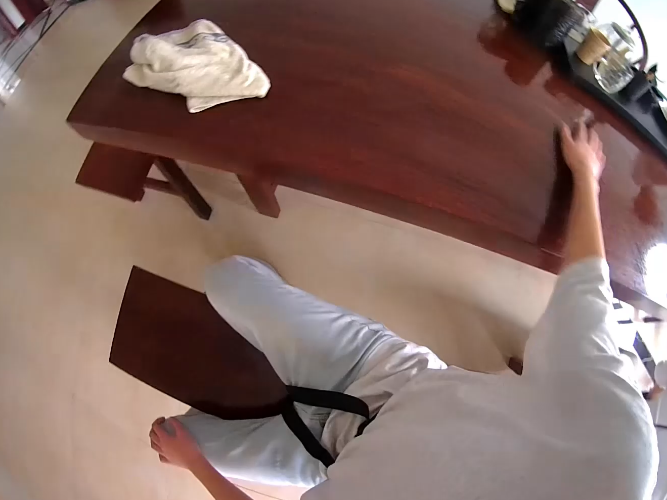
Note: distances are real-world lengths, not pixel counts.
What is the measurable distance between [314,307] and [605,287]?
488 mm

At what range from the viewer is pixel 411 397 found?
38.3 centimetres

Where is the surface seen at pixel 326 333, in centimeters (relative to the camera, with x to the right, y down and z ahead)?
(-1.2, 14.8, 54.4)

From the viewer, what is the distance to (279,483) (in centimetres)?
49.7

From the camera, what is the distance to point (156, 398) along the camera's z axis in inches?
45.85

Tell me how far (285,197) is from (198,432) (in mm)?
979

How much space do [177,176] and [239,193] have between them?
13.53 inches

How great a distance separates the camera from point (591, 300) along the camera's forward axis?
26.4 cm

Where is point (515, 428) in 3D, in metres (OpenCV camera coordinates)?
(0.155, 0.153, 0.200)

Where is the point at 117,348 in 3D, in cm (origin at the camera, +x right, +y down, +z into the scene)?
(-56.6, 25.7, 64.2)

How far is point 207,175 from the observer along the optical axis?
3.890 ft

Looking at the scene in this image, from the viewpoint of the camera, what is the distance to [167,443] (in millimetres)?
482

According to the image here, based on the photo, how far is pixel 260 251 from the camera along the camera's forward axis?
1187 mm

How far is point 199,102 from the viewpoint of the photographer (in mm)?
434

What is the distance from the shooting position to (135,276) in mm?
676
